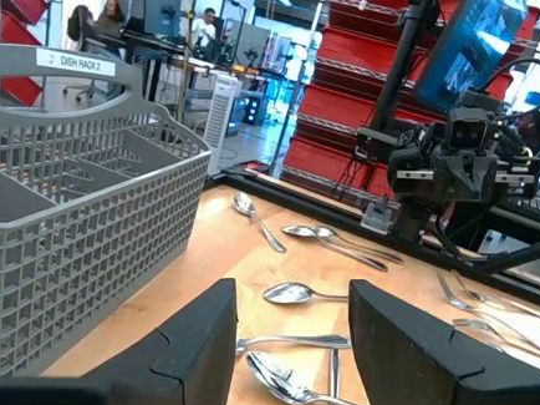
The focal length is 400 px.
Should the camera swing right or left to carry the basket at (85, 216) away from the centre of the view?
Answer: Right
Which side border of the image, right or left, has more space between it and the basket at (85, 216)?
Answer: Right
